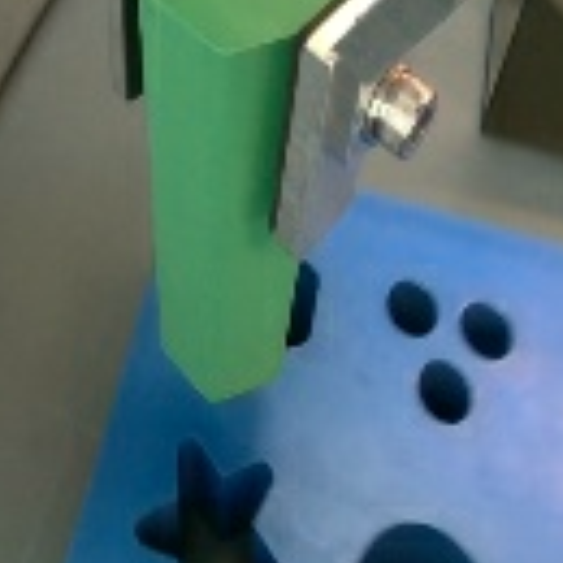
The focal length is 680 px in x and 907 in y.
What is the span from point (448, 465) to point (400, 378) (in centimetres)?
2.7

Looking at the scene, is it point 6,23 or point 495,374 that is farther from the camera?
point 6,23

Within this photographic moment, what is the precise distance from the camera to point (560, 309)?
0.863 ft

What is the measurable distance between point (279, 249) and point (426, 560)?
11.2 centimetres

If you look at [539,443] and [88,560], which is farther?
[539,443]

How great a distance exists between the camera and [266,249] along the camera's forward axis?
0.542ft

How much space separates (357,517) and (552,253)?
115mm

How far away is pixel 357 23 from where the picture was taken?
0.116 metres

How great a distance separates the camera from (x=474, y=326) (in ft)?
0.878

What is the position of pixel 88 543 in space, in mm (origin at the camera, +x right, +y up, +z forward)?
(-60, -62, 207)

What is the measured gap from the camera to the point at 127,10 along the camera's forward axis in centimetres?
14.2

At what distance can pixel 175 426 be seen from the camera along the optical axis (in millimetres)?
228

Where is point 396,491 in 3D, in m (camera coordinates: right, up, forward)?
(0.036, -0.050, 0.225)

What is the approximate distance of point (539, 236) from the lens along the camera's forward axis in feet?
1.126

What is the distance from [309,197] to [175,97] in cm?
3.1

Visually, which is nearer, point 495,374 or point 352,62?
point 352,62

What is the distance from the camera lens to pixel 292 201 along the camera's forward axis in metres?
0.138

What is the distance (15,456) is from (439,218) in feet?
0.606

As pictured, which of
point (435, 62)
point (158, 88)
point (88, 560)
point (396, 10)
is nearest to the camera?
point (396, 10)

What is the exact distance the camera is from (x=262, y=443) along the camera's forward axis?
8.97 inches

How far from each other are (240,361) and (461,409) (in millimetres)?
94

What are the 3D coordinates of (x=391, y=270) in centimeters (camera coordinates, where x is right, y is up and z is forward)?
(4.0, 0.3, 26.4)

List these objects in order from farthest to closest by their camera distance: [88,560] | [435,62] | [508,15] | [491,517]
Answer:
[435,62] → [508,15] → [491,517] → [88,560]
